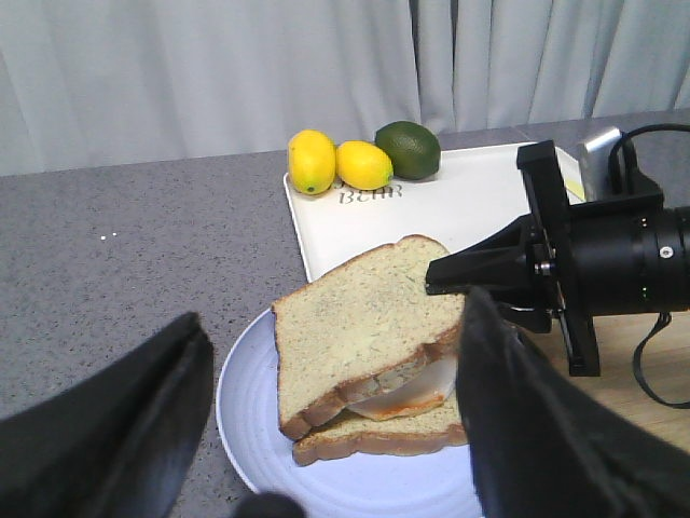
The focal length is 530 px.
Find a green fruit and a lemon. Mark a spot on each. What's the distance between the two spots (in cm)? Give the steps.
Green fruit: at (413, 148), depth ≈ 63.5 cm
Lemon: at (309, 148), depth ≈ 61.6 cm
Offset in the image plane ≈ 12.3 cm
Depth offset = 63.5 - 61.6 = 1.9 cm
Distance = √(offset in the image plane² + depth offset²) = √(12.3² + 1.9²) = 12.4 cm
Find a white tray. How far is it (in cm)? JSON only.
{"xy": [475, 194], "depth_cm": 63.9}
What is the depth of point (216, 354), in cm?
42.9
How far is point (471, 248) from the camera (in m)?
0.344
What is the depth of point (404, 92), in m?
0.741
